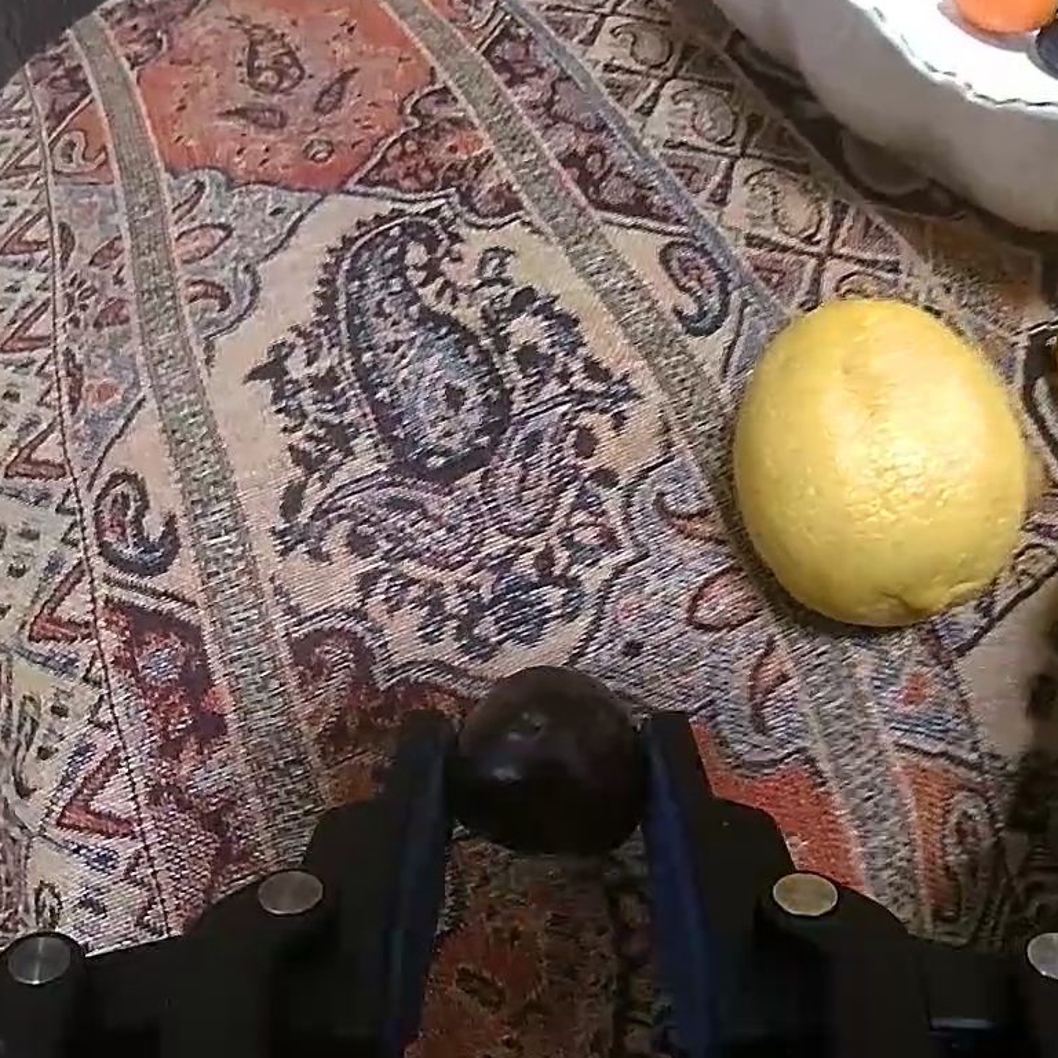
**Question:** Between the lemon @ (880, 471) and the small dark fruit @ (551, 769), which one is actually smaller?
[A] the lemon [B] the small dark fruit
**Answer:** B

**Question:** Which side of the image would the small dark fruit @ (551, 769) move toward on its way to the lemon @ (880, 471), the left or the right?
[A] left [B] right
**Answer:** B

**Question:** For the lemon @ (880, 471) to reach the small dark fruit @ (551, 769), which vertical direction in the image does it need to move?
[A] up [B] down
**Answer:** B

